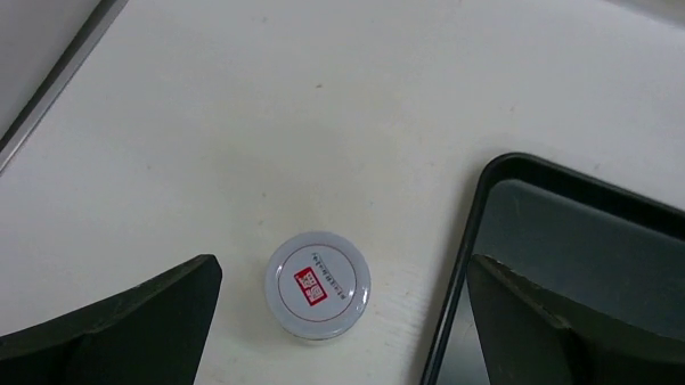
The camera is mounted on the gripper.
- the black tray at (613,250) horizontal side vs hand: right
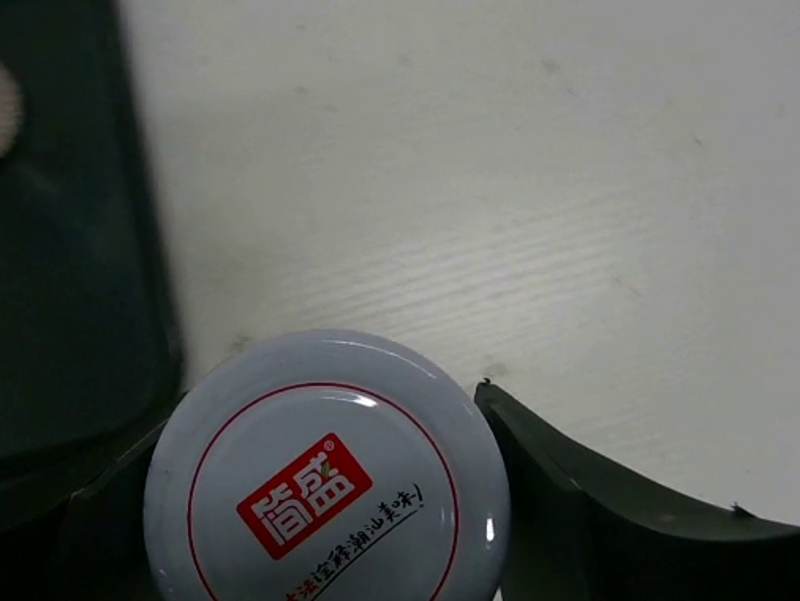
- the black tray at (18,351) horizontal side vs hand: left
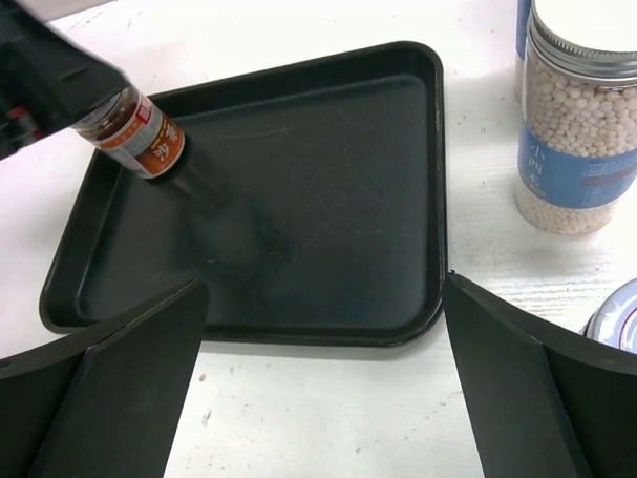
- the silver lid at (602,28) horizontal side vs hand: right
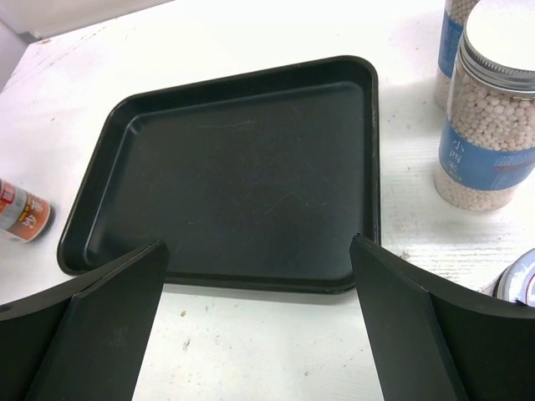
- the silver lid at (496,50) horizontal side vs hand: right
